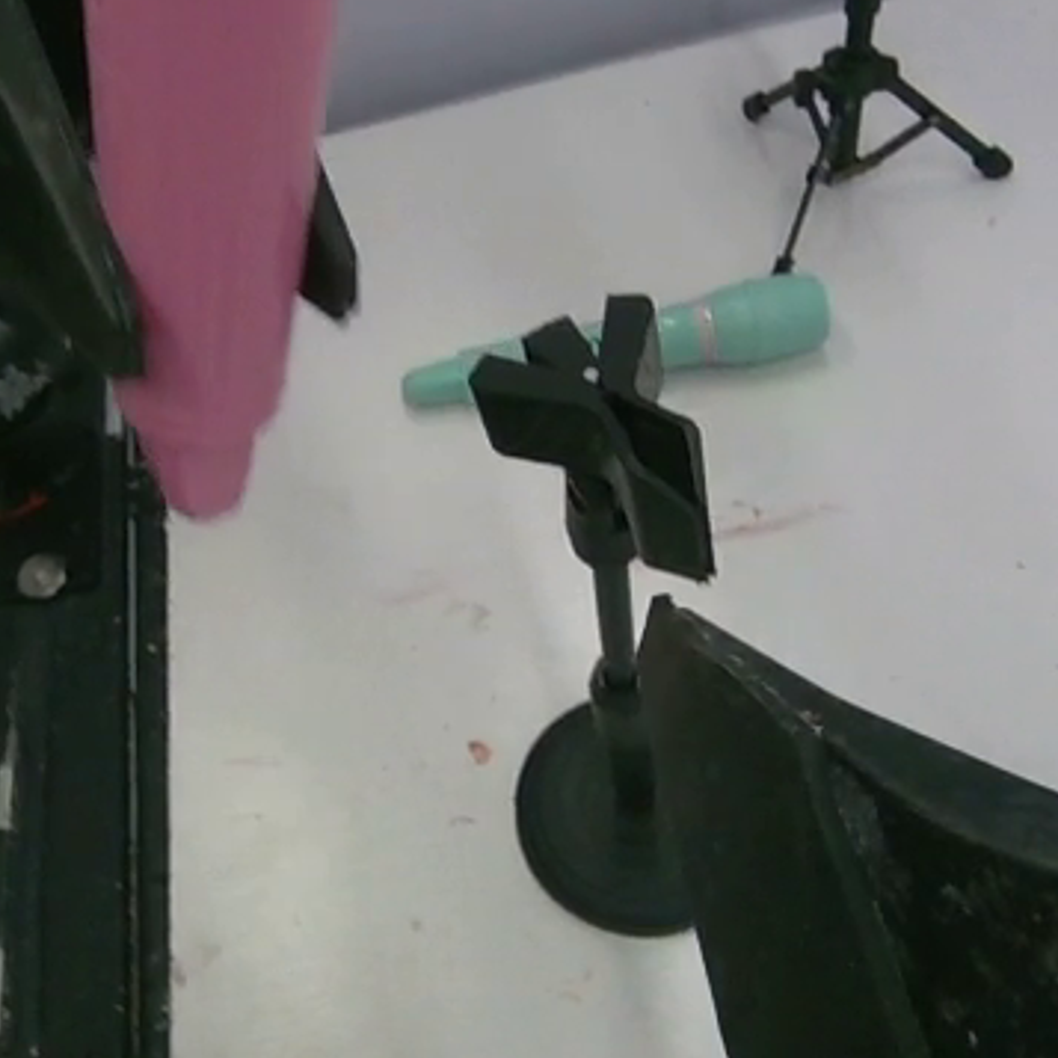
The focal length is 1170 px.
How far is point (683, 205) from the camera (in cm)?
73.1
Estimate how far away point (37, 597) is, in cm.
66.9
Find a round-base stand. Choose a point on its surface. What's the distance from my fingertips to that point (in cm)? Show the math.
Where the fingertips would meet: at (310, 634), depth ≈ 14.9 cm
Round-base stand: at (603, 866), depth ≈ 50.9 cm
Ahead = object depth - fingertip depth = 50.9 - 14.9 = 36.0 cm
Right of the fingertips ≈ 11.4 cm
Down from the fingertips ≈ 15.0 cm
Straight-line distance = √(ahead² + right² + down²) = √(36.0² + 11.4² + 15.0²) = 40.6 cm
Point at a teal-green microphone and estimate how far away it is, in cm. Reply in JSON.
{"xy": [769, 318], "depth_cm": 62.3}
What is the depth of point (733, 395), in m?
0.643
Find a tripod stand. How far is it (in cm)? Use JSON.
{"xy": [854, 72], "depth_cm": 63.1}
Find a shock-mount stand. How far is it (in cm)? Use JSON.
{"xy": [576, 407], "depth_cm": 27.5}
